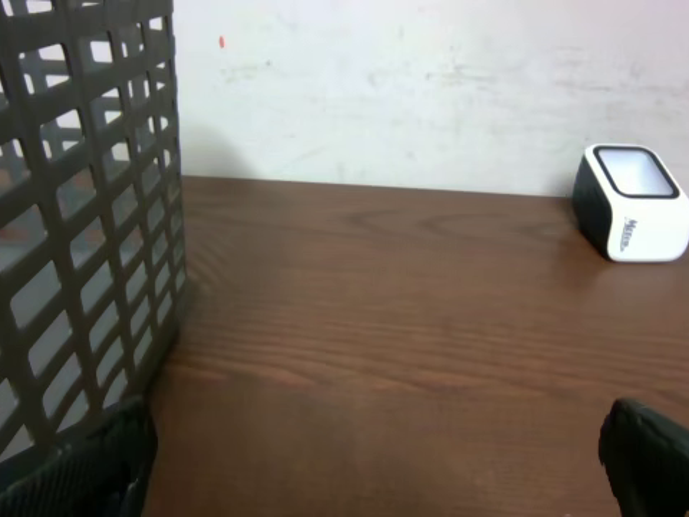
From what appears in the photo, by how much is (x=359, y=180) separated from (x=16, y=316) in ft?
1.507

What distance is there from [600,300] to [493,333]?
121 millimetres

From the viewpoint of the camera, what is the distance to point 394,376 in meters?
0.321

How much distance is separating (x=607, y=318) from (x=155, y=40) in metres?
0.386

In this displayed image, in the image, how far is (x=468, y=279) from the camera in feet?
1.394

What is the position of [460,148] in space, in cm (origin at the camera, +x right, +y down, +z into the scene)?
(14.3, -13.6, 56.8)

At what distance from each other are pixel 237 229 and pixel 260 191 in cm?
9.3

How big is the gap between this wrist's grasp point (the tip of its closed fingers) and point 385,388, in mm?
224

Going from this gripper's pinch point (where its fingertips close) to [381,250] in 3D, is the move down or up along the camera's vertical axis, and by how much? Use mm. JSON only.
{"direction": "up", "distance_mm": 42}

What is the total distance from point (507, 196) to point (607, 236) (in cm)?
16.2

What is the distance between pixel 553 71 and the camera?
513 millimetres

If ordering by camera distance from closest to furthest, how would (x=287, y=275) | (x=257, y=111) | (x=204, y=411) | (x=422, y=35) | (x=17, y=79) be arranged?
(x=17, y=79) → (x=204, y=411) → (x=287, y=275) → (x=422, y=35) → (x=257, y=111)

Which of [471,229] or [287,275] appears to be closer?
[287,275]

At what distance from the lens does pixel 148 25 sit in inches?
9.68

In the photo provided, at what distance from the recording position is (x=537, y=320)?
0.376 m

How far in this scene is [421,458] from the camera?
0.875 feet

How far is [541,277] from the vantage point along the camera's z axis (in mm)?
430

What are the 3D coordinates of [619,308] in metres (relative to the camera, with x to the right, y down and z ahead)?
(0.241, 0.043, 0.392)

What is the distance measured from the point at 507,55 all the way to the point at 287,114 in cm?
26.0

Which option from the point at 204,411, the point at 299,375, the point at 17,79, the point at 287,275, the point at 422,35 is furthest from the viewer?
the point at 422,35

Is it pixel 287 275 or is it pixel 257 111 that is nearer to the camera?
pixel 287 275

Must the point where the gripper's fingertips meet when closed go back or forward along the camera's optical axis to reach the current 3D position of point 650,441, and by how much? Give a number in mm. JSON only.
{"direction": "back", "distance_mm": 21}

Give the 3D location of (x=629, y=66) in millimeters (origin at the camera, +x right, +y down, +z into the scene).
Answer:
(323, -217, 504)

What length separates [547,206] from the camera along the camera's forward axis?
1.852ft

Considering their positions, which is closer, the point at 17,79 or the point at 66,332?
the point at 17,79

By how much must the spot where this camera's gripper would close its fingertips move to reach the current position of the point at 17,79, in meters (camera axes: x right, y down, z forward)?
(-0.112, -0.092, 0.063)

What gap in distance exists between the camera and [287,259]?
0.445 metres
